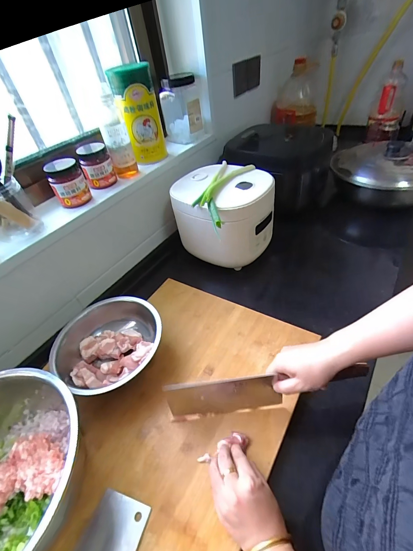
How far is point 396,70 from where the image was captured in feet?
3.265

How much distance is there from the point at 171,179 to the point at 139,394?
20.72 inches

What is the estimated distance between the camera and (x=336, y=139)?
44.09 inches

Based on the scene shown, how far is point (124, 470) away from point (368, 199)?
2.879 ft

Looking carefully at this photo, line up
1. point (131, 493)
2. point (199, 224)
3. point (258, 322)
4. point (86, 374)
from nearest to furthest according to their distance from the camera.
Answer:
point (131, 493) → point (86, 374) → point (258, 322) → point (199, 224)

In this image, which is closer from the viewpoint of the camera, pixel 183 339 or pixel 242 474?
pixel 242 474

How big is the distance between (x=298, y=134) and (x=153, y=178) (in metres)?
0.566

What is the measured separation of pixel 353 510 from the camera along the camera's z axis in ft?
0.780

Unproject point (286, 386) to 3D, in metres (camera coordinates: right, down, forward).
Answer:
(0.112, 0.155, 0.375)

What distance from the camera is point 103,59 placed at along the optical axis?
1423 mm

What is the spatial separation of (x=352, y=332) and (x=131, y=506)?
0.379m

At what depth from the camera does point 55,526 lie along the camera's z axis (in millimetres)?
359

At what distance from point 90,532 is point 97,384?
0.194m

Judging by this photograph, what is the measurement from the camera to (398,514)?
0.499 feet

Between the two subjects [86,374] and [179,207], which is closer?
[86,374]

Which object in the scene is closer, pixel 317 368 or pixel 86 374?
pixel 317 368

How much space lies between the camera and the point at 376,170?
73.0cm

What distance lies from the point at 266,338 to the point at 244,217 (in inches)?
9.92

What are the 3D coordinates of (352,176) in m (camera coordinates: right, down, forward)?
(0.410, -0.280, 0.754)

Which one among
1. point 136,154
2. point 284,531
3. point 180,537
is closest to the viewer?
point 284,531

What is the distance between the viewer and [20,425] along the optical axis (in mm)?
448

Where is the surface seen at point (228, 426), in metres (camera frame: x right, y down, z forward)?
(0.035, 0.239, 0.424)

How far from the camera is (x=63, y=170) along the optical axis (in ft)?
1.803
